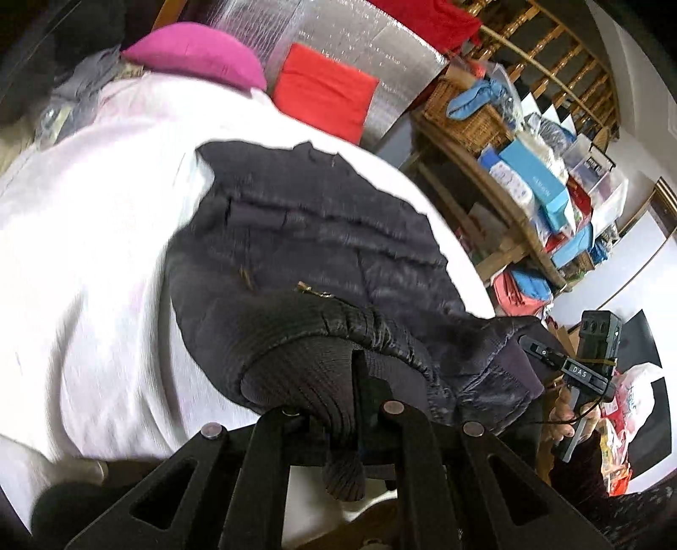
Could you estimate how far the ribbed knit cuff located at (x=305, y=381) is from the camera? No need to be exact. 10cm
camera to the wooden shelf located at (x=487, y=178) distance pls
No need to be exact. 71cm
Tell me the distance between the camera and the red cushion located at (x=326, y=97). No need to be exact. 77cm
